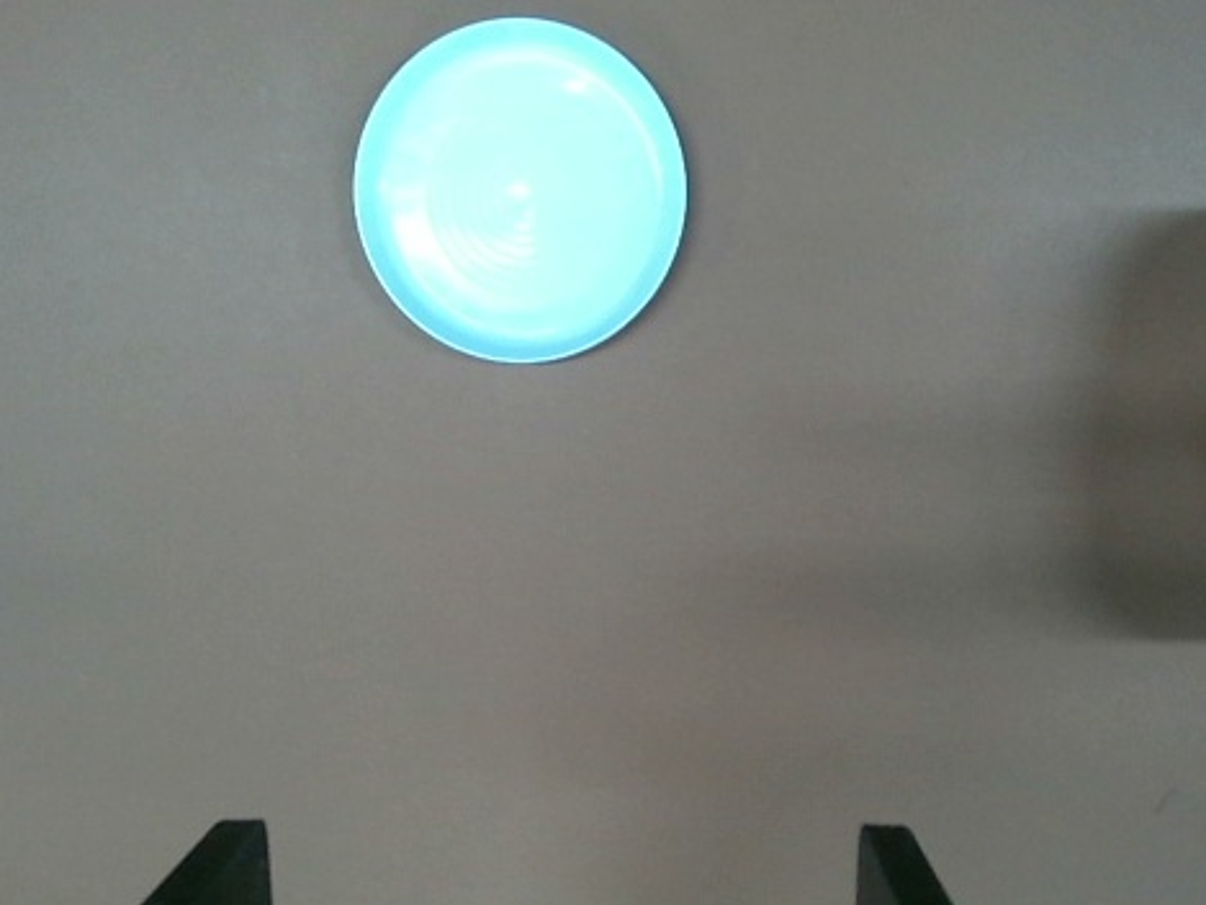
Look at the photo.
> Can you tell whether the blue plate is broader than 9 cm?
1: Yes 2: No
1
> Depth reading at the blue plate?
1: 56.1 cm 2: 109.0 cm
1
